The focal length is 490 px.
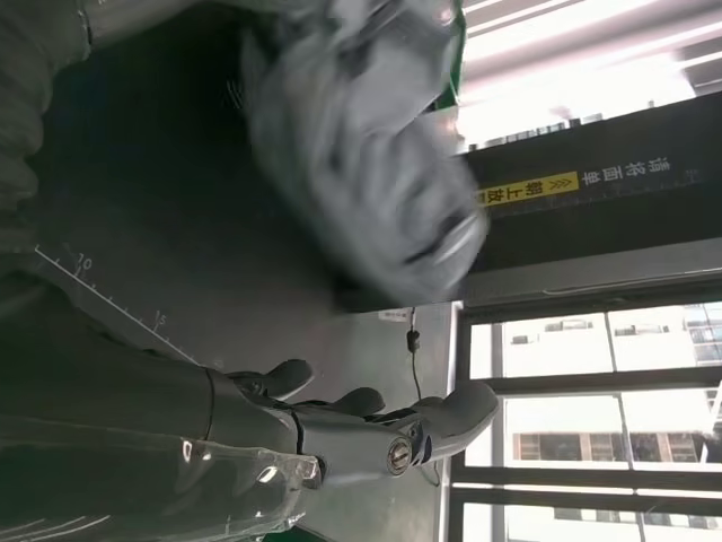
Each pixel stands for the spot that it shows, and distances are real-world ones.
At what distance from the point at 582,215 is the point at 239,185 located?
0.261m

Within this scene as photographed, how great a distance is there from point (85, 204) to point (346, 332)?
26.8 cm

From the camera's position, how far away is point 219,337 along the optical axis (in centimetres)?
30.2

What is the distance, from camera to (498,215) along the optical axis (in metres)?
0.412

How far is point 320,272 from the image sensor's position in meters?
0.426

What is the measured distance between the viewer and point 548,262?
0.366 meters

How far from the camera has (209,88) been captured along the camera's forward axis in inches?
12.84

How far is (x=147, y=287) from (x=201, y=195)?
0.074 m

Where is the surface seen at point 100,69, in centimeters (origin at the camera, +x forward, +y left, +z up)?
(25.0, 13.3, 10.3)

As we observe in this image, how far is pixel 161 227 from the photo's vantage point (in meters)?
0.272

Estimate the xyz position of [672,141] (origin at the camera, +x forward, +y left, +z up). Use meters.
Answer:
(0.379, -0.247, 0.102)

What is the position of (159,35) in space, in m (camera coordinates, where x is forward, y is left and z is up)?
(0.290, 0.120, 0.140)

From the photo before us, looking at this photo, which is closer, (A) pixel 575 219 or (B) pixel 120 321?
(B) pixel 120 321

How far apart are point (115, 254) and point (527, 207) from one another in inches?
12.19

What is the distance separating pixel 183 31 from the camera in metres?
0.310

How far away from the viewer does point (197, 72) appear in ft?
1.042

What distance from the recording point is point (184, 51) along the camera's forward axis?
0.308 meters

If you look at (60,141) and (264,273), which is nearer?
(60,141)

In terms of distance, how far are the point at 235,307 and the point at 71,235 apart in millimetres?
115

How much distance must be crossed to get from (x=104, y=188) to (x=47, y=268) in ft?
0.167

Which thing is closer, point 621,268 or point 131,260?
point 131,260
